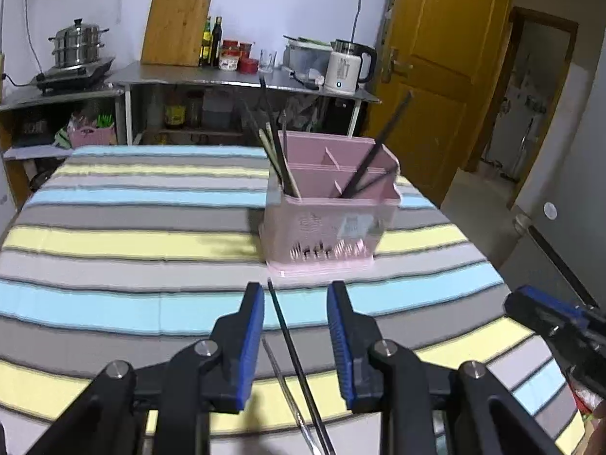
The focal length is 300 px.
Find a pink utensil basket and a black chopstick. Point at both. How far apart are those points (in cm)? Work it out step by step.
Pink utensil basket: at (318, 231), depth ~ 32.7 cm
Black chopstick: at (323, 436), depth ~ 19.9 cm
Gap in the image plane ~ 16.7 cm
Depth gap = 32.7 - 19.9 = 12.8 cm
Straight-line distance = sqrt(gap in the image plane**2 + depth gap**2) = sqrt(16.7**2 + 12.8**2) = 21.0 cm
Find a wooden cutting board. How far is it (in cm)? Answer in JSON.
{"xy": [180, 8], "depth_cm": 114.1}
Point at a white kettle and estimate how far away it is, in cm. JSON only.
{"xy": [345, 64], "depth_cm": 113.8}
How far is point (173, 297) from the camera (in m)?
0.288
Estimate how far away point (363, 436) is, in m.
0.201
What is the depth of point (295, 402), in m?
0.222
